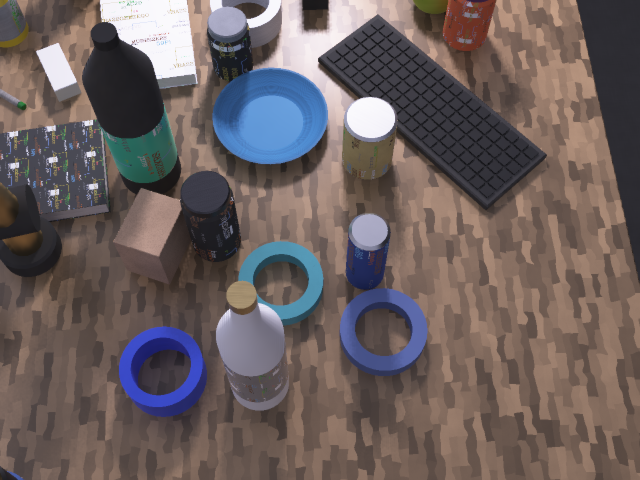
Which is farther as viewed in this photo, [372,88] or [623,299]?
[372,88]

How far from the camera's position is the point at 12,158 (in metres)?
1.24

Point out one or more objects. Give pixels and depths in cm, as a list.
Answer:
- plate (270, 115): 130.0 cm

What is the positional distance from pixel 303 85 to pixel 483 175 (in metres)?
0.30

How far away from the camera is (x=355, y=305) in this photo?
3.749ft

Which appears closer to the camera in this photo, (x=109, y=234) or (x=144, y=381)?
(x=144, y=381)

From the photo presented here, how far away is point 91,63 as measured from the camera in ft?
3.33

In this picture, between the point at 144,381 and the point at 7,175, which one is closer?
the point at 144,381

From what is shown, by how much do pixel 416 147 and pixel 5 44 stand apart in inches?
26.31

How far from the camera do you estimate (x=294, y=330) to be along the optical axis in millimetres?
1153

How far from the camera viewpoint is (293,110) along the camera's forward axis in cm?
130.4

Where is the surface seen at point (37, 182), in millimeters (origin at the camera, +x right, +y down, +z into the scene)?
(-403, -82, 1222)

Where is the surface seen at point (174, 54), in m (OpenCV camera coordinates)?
(-0.225, -0.286, 1.323)

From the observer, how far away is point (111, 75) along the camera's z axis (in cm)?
101.2

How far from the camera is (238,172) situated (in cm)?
126.0

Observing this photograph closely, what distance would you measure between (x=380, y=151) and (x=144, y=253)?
1.147ft

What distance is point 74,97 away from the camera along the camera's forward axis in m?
1.32

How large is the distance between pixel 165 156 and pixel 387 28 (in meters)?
0.43
